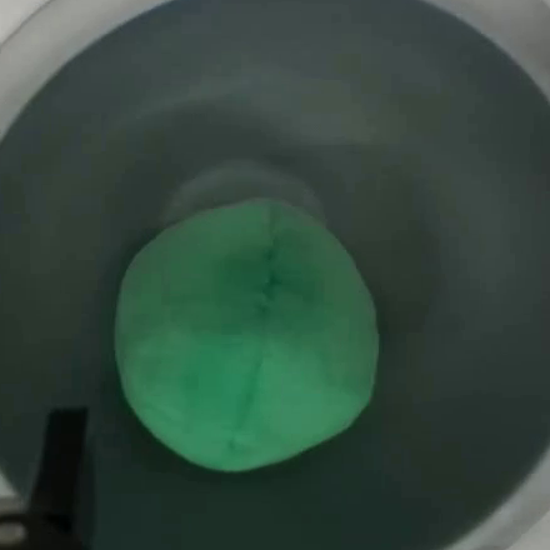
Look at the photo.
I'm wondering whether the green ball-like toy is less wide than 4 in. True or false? True.
